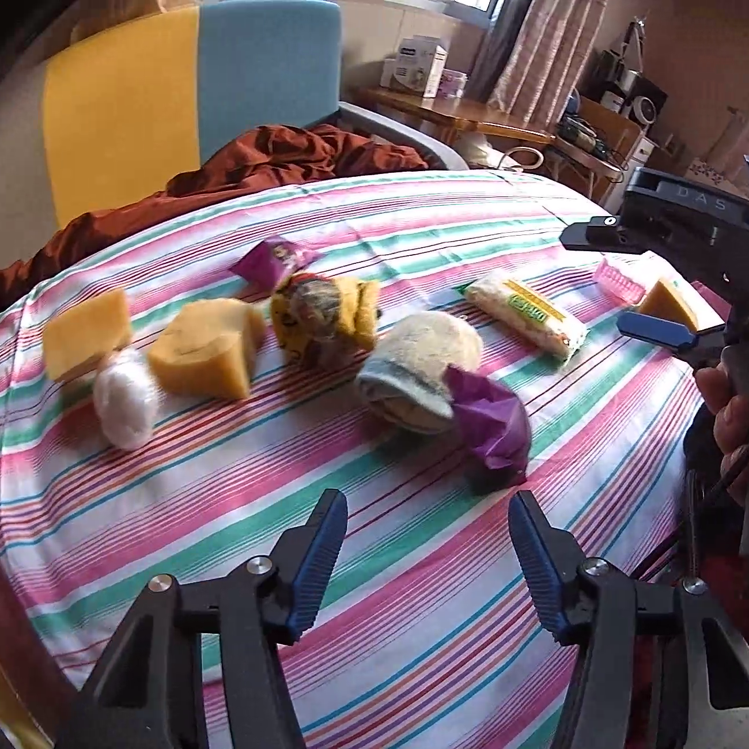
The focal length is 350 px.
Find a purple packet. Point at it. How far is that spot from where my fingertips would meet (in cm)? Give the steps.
Where the fingertips would meet: at (427, 494), depth ≈ 13.1 cm
Purple packet: at (492, 419), depth ≈ 17.5 cm
Forward = object depth − fingertip depth = 17.5 − 13.1 = 4.4 cm
Right of the fingertips ≈ 3.3 cm
Down from the fingertips ≈ -2.6 cm
Straight-line distance = √(forward² + right² + down²) = √(4.4² + 3.3² + (-2.6)²) = 6.1 cm
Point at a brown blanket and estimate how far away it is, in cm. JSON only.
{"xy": [264, 157], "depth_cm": 39.2}
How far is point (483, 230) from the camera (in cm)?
36.5
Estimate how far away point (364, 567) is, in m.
0.15
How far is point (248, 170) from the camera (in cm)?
36.9
